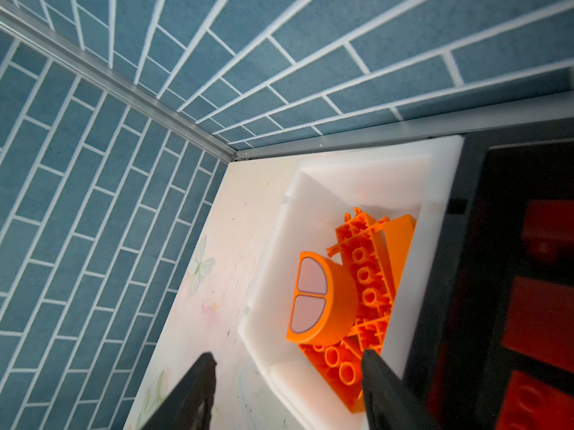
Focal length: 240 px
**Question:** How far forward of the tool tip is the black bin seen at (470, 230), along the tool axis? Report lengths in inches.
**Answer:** 1.1 inches.

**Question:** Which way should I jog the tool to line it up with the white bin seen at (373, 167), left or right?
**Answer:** Right.

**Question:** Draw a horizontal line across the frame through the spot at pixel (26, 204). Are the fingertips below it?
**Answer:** Yes.

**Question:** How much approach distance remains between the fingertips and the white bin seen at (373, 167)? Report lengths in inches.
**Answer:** 3.4 inches.

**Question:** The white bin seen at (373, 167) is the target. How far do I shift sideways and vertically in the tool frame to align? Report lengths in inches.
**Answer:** Right by 2.2 inches and up by 1.9 inches.

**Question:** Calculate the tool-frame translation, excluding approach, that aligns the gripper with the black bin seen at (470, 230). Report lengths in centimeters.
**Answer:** Right by 7.9 centimeters and up by 4.0 centimeters.

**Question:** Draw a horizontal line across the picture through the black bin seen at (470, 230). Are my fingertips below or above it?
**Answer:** Below.

